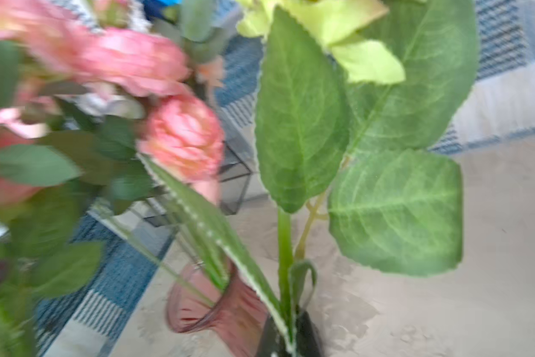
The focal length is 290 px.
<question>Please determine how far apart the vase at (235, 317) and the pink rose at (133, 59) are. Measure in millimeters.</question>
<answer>263 mm</answer>
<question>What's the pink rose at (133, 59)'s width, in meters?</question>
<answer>0.042 m</answer>
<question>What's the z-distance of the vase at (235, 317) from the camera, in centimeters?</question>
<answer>32.3 cm</answer>
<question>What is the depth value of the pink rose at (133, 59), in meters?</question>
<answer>0.197 m</answer>
